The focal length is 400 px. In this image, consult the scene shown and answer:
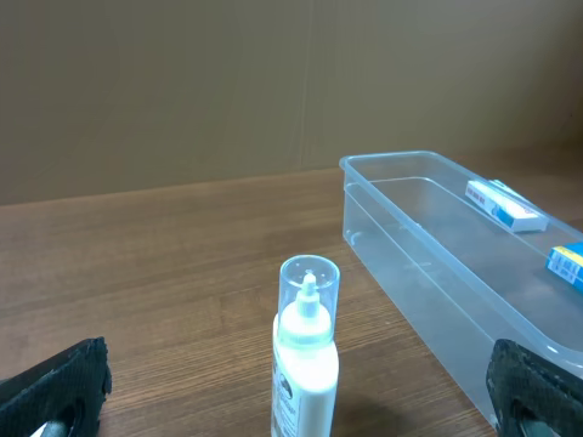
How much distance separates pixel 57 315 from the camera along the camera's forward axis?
36.2 cm

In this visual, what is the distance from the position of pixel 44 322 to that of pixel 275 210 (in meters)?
0.29

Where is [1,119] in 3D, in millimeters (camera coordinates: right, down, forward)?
(-357, -122, 492)

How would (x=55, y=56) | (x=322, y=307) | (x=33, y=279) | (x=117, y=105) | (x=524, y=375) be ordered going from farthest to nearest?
1. (x=117, y=105)
2. (x=55, y=56)
3. (x=33, y=279)
4. (x=322, y=307)
5. (x=524, y=375)

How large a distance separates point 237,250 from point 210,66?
26.4 cm

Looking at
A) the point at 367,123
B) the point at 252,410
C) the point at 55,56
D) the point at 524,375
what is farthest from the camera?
the point at 367,123

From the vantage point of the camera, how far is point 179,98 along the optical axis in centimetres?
54.8

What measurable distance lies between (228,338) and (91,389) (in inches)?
10.22

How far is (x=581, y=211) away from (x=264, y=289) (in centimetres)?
47.8

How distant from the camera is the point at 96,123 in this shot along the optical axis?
20.81 inches

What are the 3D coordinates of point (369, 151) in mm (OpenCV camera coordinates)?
(139, -119, 695)

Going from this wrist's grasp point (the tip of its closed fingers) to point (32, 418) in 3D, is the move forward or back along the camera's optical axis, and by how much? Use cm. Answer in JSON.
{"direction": "back", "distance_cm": 2.4}

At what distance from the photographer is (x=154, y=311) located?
0.37m

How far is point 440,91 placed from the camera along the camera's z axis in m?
0.68

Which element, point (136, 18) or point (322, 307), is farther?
point (136, 18)

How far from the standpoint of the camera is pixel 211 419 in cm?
27.5

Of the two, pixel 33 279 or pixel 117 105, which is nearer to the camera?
pixel 33 279

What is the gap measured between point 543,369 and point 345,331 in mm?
284

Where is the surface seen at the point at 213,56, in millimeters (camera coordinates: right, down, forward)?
(-106, -220, 535)

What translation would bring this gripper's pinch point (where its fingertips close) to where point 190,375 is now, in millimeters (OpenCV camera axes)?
(-80, 88, 211)

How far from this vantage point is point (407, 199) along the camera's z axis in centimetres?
48.1

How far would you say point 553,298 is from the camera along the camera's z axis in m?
0.32

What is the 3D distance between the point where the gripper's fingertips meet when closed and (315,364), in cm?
9.7

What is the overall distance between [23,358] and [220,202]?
0.30m

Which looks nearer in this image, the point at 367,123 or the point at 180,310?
the point at 180,310

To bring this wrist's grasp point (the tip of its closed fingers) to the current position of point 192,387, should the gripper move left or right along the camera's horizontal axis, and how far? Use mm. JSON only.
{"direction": "left", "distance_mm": 76}

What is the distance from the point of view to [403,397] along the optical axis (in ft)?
0.95
